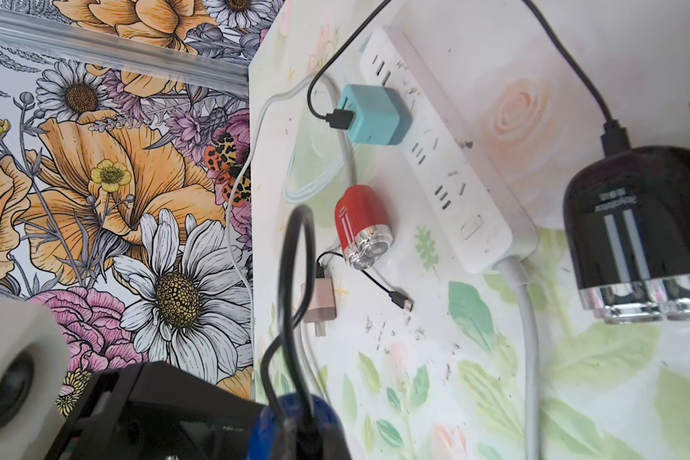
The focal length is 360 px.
**Question:** Which way in the onboard image, up or down, gets the tool pointing at the teal charger plug @ [380, 124]?
**Answer:** Up

**Question:** What's the sideways correction so the jaws line up with the white power strip @ [477, 210] in centimeters?
**Answer:** Right 10.5 centimetres

**Question:** lateral delta fingertips to the teal charger plug @ [380, 124]
(in centimeters)
**Answer:** Right 5.2 centimetres

**Question:** Give the depth of the white power strip @ [477, 210] relative to the camera. (in centimeters)
**Answer:** 22.7 centimetres

